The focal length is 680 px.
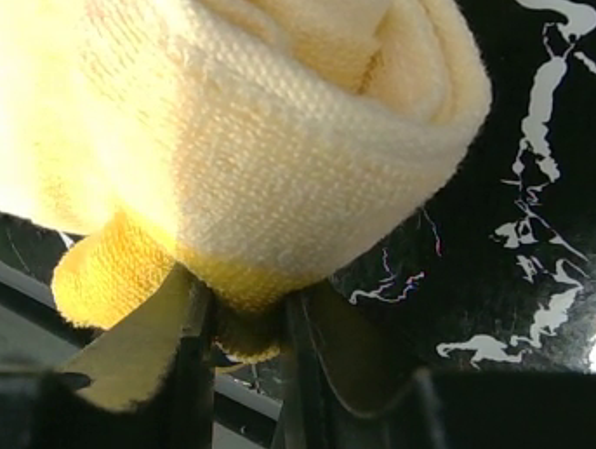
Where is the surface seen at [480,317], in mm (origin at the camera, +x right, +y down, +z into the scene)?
(43, 22, 166)

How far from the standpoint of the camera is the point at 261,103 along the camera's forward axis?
95mm

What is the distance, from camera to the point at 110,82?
0.108 m

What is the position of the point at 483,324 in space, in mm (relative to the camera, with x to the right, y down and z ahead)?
(44, 24, 168)

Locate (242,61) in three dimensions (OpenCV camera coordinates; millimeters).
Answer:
(-8, -23, 94)

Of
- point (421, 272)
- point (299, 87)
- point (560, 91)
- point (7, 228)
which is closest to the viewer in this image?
point (299, 87)

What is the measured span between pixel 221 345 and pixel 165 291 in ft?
0.091

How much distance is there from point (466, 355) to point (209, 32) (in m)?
0.119

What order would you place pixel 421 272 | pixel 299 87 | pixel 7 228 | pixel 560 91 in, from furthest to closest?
1. pixel 7 228
2. pixel 421 272
3. pixel 560 91
4. pixel 299 87

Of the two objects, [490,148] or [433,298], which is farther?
[433,298]

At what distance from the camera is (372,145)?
9.7cm

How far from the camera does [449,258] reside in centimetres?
15.8

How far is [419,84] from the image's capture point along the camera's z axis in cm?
10.4

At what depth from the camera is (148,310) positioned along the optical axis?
0.333 ft

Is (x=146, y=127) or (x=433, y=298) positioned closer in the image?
(x=146, y=127)

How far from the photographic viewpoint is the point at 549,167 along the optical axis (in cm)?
12.8

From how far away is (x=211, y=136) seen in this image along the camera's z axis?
10.2 cm

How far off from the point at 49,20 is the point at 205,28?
0.211 feet

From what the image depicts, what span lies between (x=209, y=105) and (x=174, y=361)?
37 mm

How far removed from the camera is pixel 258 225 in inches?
4.32

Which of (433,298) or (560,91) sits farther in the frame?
(433,298)

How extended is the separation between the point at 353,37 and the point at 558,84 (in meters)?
0.037

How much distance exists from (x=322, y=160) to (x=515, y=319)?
0.274 feet
